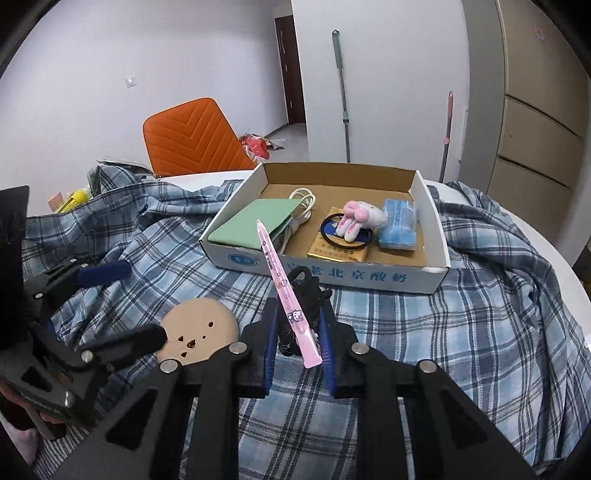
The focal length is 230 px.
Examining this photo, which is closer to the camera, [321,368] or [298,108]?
[321,368]

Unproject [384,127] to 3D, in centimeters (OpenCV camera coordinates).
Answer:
(51.0, -67.3, 108.0)

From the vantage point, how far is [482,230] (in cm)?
18.9

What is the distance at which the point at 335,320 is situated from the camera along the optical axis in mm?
101

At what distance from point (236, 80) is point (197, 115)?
2.177m

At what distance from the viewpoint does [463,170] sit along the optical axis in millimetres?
954

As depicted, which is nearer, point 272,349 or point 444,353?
point 272,349

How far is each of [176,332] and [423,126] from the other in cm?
136.9

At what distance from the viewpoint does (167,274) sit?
0.245 meters

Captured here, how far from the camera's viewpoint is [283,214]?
0.238 metres

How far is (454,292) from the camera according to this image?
18.2cm

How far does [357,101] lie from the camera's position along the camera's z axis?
3.399 feet

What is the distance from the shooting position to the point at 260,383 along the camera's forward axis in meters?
0.065

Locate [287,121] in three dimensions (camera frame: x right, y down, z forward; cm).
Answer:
(-12.2, -229.3, 372.0)

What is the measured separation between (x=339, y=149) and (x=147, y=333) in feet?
4.543

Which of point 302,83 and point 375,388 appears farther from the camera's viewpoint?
point 302,83

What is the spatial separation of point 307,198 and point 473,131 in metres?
1.125

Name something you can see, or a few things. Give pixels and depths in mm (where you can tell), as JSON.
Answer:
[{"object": "blue packet", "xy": [399, 223], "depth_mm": 223}, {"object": "green pouch", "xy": [251, 225]}, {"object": "cardboard box", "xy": [332, 275], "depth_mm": 200}, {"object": "pink tag", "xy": [286, 295], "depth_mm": 113}, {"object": "orange chair", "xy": [192, 140], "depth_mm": 785}, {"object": "blue plaid shirt", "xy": [480, 295], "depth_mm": 172}]
